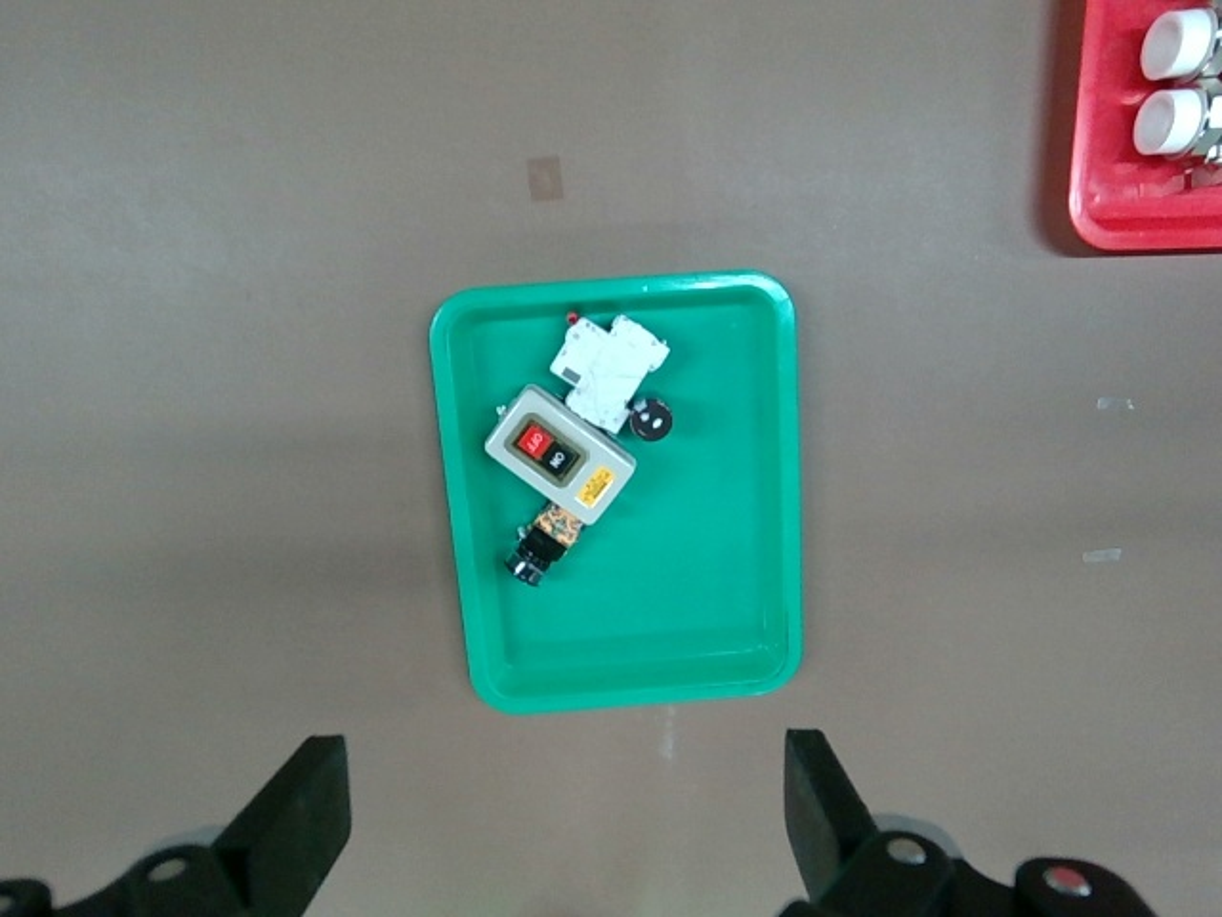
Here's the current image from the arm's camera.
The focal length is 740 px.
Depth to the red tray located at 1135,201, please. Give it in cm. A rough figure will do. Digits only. 55
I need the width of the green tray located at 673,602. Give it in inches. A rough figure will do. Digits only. 10
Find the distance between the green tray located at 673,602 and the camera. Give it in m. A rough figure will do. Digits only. 0.60
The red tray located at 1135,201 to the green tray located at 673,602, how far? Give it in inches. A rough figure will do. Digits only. 18
